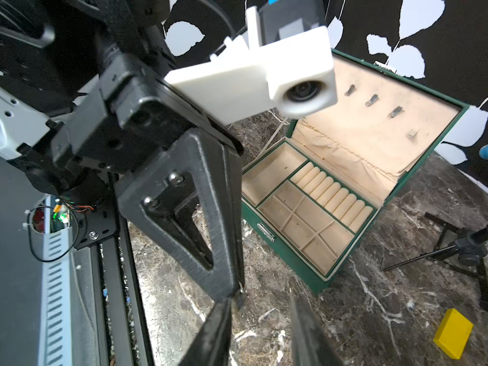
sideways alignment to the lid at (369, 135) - right by 7.0 inches
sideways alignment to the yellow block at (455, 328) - right by 11.5 inches
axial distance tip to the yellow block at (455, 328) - 4.9 inches
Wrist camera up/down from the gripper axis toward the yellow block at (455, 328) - down
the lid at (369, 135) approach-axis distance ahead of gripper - 10.7 inches
